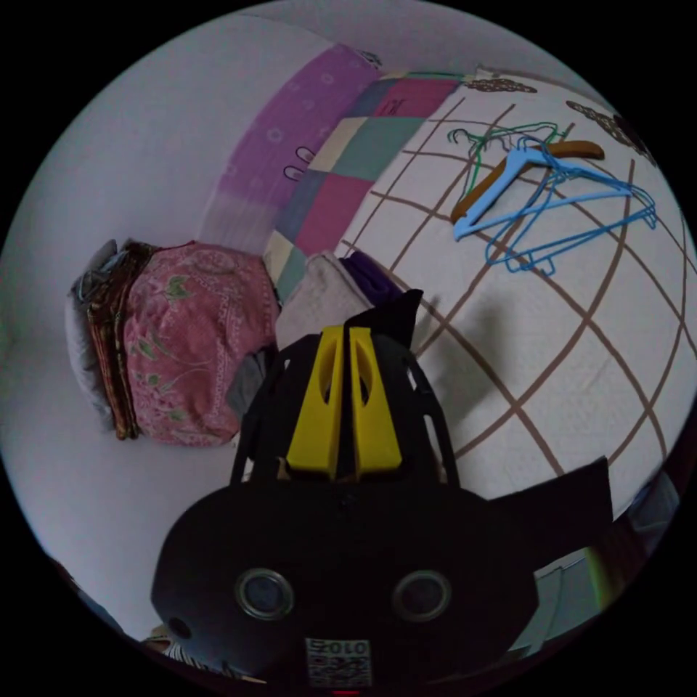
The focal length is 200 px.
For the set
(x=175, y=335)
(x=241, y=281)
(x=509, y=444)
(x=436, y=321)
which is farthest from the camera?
(x=241, y=281)

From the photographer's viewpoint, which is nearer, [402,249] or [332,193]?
[402,249]

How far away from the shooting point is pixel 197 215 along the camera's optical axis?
2.233ft

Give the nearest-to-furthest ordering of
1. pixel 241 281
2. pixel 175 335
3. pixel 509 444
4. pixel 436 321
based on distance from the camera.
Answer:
pixel 509 444 < pixel 436 321 < pixel 175 335 < pixel 241 281

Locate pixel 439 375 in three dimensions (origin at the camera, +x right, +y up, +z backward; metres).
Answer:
(0.163, -0.035, -0.348)

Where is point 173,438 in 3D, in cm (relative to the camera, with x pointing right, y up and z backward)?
(-97.0, -45.8, -81.7)

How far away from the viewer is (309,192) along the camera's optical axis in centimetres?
72.9

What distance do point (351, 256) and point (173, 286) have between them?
630 mm

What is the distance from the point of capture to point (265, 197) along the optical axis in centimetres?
78.7

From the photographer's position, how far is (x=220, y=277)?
705 mm

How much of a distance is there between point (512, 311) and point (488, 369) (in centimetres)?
10.4

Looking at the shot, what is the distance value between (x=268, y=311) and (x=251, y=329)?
13.1 cm

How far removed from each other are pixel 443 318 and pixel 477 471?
280 mm

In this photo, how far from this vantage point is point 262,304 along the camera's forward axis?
76.7cm

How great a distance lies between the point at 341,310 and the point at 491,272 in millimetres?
287

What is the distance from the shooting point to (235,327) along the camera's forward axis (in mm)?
648

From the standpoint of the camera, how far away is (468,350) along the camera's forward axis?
31.2 centimetres

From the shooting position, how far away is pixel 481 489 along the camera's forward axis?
0.853 ft

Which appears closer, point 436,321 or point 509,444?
point 509,444

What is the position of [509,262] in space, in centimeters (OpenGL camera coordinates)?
(26.9, 15.7, -26.0)

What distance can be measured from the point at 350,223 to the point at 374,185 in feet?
0.482

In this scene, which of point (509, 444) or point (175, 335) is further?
point (175, 335)

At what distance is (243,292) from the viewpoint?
73.1 cm
